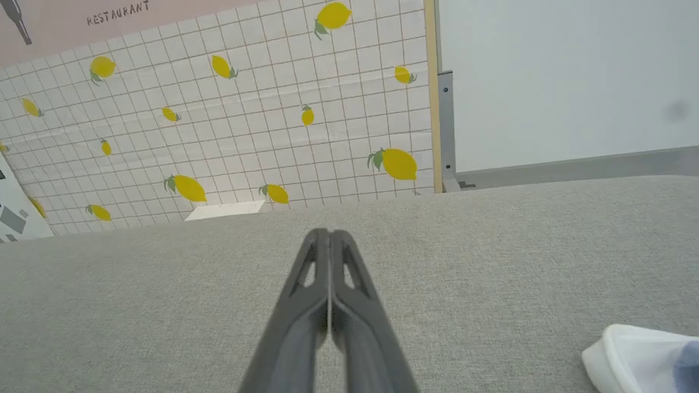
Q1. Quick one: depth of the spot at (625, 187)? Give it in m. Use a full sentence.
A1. In this image, the depth of the spot at (625, 187) is roughly 0.394 meters.

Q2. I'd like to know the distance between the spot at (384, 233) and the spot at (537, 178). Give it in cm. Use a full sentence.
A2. The spot at (384, 233) and the spot at (537, 178) sit about 90.0 centimeters from each other.

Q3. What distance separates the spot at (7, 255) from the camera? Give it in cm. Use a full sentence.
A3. The spot at (7, 255) lies at roughly 49.2 centimeters from the camera.

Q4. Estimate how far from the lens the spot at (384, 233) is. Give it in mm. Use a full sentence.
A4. From where the picture was taken, the spot at (384, 233) is about 376 millimeters away.

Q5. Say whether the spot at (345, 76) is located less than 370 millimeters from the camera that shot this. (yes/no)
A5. no

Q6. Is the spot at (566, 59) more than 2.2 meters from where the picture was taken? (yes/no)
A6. no

